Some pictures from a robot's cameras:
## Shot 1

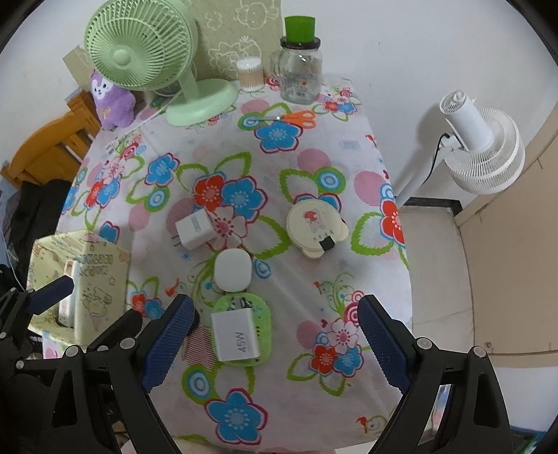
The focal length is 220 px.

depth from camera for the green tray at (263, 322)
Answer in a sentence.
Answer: Along the camera's viewing axis, the green tray at (263, 322) is 24.4 centimeters out.
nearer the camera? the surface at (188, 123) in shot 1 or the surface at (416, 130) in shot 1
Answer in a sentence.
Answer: Depth-wise, of the surface at (188, 123) in shot 1 and the surface at (416, 130) in shot 1, the nearer is the surface at (188, 123) in shot 1.
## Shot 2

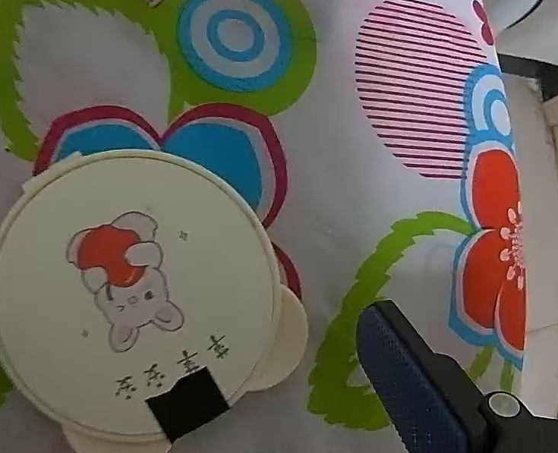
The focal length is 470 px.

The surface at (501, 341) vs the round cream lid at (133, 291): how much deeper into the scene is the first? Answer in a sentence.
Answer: Relative to the round cream lid at (133, 291), the surface at (501, 341) is further back by 3.8 centimeters.
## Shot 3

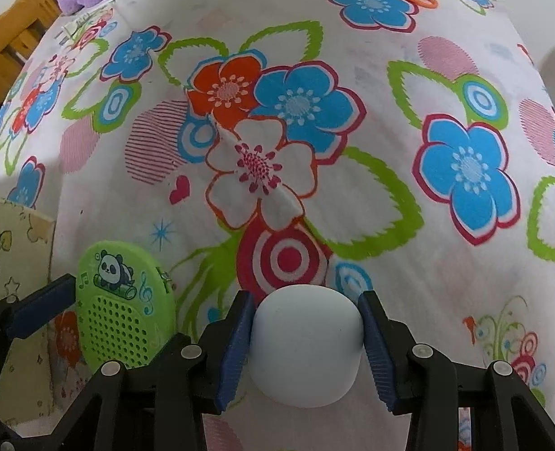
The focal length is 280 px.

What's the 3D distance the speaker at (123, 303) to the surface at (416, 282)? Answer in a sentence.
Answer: A straight line from the speaker at (123, 303) to the surface at (416, 282) would be 15.1 centimeters long.
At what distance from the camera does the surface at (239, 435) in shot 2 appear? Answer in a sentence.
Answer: The z-distance from the camera to the surface at (239, 435) in shot 2 is 12.1 centimeters.
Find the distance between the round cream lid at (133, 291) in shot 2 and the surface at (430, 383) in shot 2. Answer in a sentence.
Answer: The distance separating the round cream lid at (133, 291) in shot 2 and the surface at (430, 383) in shot 2 is roughly 7.1 centimeters.
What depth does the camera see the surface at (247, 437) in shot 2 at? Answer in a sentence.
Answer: From the lens, the surface at (247, 437) in shot 2 is about 12.1 centimeters away.
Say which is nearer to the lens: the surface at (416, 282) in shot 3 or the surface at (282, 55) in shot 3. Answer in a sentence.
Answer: Between the surface at (416, 282) in shot 3 and the surface at (282, 55) in shot 3, the lens is nearest to the surface at (416, 282) in shot 3.
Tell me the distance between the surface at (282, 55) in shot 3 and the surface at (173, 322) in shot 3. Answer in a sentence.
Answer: The distance of the surface at (282, 55) in shot 3 from the surface at (173, 322) in shot 3 is about 18.2 centimeters.
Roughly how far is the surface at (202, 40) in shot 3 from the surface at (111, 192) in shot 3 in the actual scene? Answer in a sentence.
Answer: The direct distance between the surface at (202, 40) in shot 3 and the surface at (111, 192) in shot 3 works out to 13.9 centimeters.
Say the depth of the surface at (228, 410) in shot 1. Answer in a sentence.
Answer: The surface at (228, 410) in shot 1 appears at a camera distance of 20.1 centimeters.
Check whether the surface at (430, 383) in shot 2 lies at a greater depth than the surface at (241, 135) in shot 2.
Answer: no
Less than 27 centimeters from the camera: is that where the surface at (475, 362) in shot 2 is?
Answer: yes
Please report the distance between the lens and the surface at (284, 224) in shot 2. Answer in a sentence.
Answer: The distance between the lens and the surface at (284, 224) in shot 2 is 12.9 centimeters.
